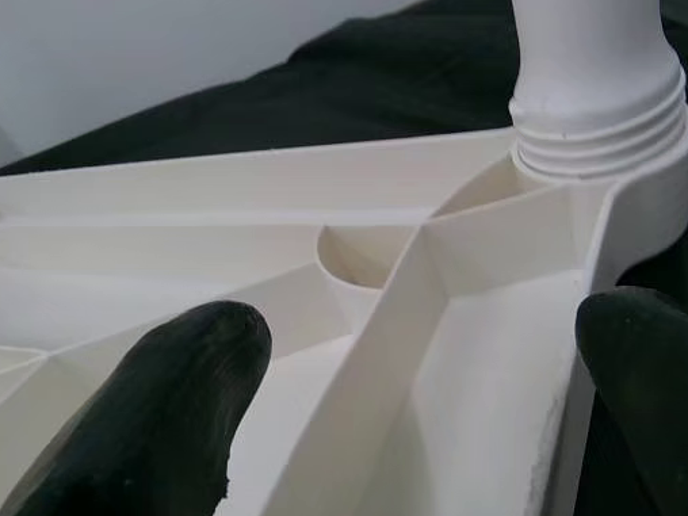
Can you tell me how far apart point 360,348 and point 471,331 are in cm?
4.4

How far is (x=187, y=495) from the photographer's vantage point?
7.0cm

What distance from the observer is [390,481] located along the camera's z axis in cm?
15.5

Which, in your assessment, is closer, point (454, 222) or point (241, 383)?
point (241, 383)

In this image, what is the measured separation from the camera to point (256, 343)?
94 mm

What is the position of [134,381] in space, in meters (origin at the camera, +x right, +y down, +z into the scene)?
(-0.027, 0.016, 0.071)

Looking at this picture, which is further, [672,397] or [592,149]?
[592,149]

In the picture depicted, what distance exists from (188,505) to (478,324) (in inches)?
5.17

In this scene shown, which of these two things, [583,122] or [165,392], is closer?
[165,392]

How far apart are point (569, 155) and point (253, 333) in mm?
128

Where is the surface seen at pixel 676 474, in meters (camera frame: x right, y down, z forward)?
(0.045, 0.029, 0.070)

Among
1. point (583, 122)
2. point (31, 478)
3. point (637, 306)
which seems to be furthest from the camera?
point (583, 122)

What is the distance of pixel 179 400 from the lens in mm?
68

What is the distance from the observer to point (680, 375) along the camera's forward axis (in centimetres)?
7.1

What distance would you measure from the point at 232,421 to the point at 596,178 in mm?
141

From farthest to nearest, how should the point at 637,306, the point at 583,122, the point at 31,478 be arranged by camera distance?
the point at 583,122 > the point at 637,306 > the point at 31,478

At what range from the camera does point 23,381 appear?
0.689ft

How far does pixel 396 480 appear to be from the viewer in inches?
6.08

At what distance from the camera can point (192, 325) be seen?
3.42 inches

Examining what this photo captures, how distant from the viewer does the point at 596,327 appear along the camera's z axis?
0.304ft

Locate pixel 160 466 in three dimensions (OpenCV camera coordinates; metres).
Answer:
(-0.021, 0.024, 0.064)

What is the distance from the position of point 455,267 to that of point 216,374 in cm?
13.2

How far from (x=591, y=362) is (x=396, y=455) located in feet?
0.269
